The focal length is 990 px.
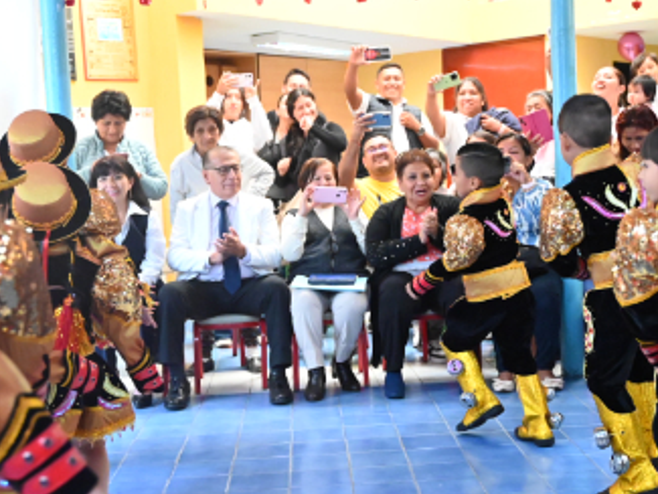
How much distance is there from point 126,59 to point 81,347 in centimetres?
782

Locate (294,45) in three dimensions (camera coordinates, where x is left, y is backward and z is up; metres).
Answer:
(0.41, -11.98, 2.45)

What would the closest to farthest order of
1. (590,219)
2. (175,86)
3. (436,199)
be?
1. (590,219)
2. (436,199)
3. (175,86)

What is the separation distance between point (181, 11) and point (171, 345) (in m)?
5.55

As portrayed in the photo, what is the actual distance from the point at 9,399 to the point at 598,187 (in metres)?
2.25

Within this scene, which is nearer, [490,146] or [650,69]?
[490,146]

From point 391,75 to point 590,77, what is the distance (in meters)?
7.91

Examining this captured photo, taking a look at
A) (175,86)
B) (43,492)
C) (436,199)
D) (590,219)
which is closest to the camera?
(43,492)

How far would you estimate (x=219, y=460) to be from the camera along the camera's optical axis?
4.00 meters

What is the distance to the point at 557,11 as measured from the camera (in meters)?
4.97

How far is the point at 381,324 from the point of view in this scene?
5.16 metres

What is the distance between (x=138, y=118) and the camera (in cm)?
988

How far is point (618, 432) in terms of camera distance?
3.25 meters

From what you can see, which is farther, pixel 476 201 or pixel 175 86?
pixel 175 86

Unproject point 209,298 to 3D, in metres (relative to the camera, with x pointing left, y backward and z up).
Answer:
(0.64, -5.29, -0.28)

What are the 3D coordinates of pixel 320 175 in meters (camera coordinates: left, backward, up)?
(0.04, -5.49, 0.40)

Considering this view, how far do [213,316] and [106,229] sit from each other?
110 inches

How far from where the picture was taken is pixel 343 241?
17.9ft

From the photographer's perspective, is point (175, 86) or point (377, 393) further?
point (175, 86)

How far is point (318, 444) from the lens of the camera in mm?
4175

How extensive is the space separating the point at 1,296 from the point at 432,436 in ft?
9.33

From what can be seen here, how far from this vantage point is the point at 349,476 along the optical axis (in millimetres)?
3670

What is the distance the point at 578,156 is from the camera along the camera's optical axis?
3196mm
